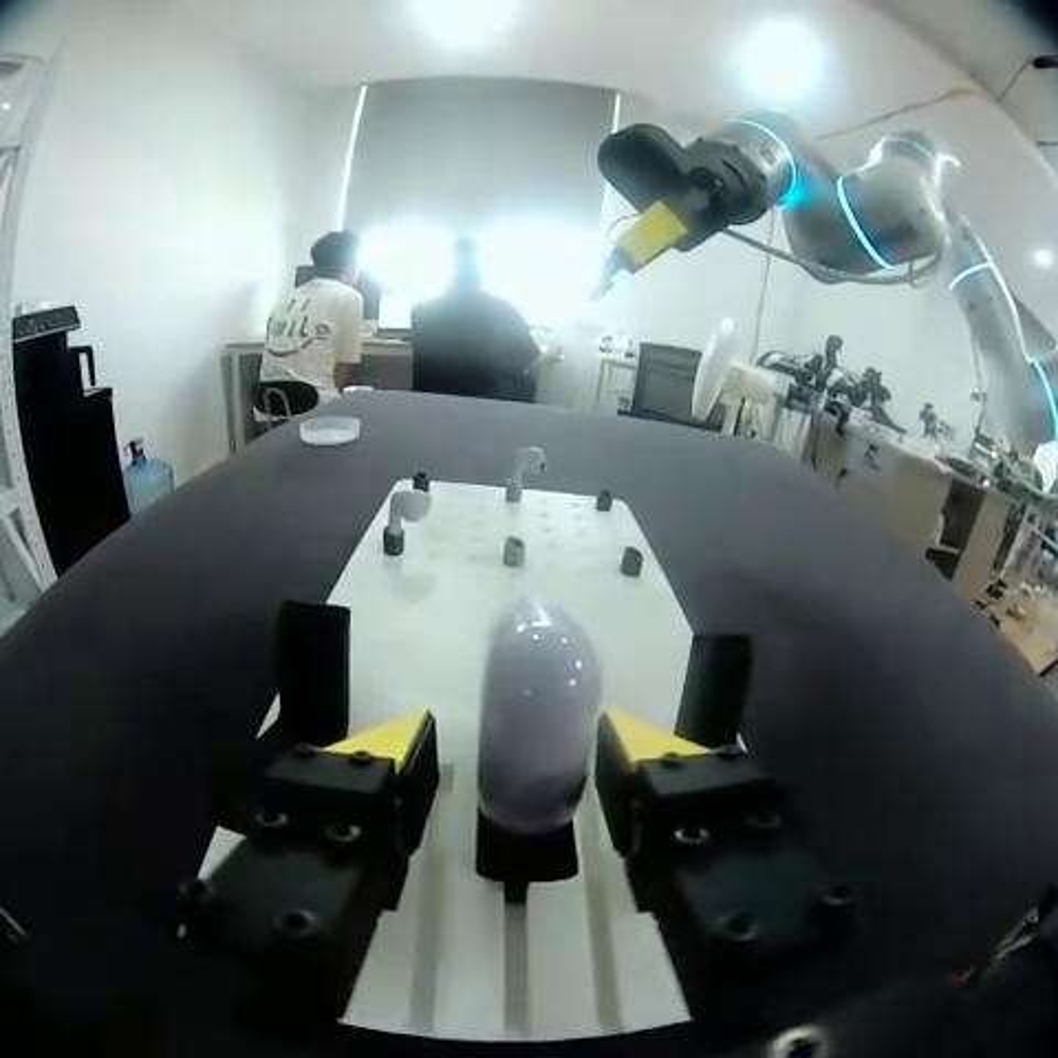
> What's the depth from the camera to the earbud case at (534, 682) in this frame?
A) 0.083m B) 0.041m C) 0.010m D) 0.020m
A
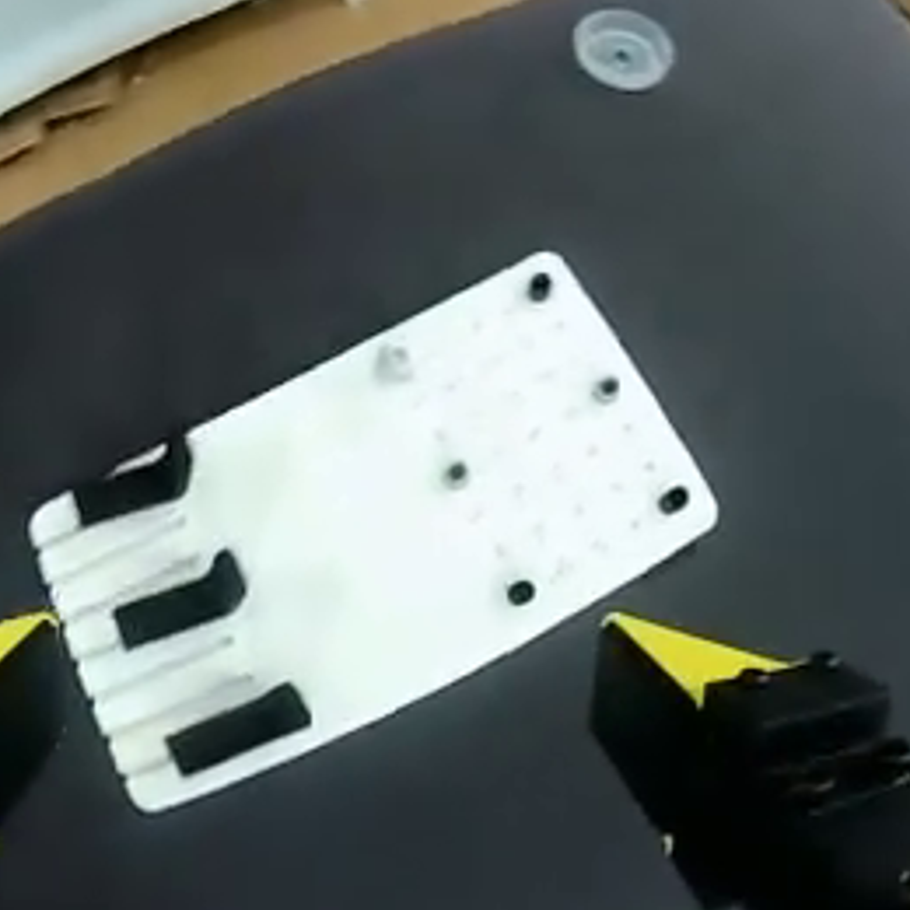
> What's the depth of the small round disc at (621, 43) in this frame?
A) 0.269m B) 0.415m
B
